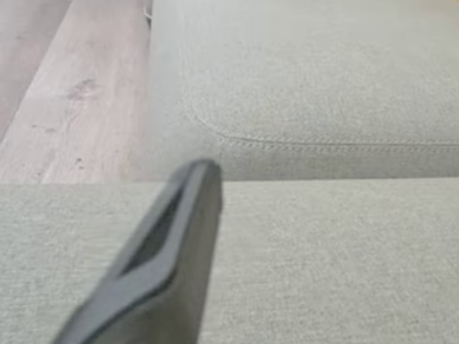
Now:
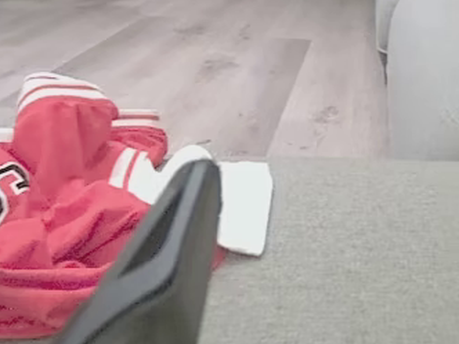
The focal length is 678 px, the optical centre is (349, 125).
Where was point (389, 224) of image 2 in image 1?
[42, 313]
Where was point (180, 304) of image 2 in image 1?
on the gripper
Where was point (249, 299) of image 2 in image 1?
out of view
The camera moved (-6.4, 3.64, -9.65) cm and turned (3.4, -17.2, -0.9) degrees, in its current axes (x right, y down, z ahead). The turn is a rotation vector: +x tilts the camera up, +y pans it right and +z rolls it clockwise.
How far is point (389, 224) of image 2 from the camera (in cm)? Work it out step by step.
In image 1: (42, 313)
Lens distortion: small
Corrected for the turn = (42, 313) rotated by (-3.4, 17.2, 0.9) degrees = (258, 337)
Shift in x = 258 - 389 = -131 px
Pixels from centre = 258 - 349 = -91 px
Depth = (focal length * move right - pixels from centre * move ahead) / shift = (678 * (-6.4) - (-91) * (-9.65)) / (-131) = (-4339.2 - 878.15) / (-131) = -5217.35 / (-131) = 39.8 cm
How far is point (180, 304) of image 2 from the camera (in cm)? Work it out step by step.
In image 1: it moves with the camera, so can't triangulate
Depth by eye: about 8.0 cm
